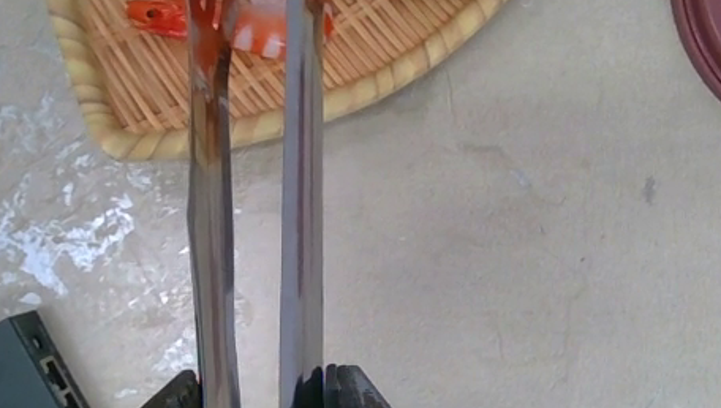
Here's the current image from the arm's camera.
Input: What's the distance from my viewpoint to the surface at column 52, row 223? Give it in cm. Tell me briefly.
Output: The camera is 27.2 cm from the surface at column 52, row 223.
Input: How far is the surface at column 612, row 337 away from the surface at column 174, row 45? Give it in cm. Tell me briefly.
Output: 21.0 cm
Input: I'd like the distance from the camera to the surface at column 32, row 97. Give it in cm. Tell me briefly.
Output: Its depth is about 27.3 cm.
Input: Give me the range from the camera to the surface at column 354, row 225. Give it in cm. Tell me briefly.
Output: Its depth is about 28.1 cm.
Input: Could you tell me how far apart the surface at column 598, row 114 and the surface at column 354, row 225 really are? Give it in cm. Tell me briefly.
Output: Roughly 10.9 cm.
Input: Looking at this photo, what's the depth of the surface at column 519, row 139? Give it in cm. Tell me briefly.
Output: It's roughly 28.6 cm from the lens.
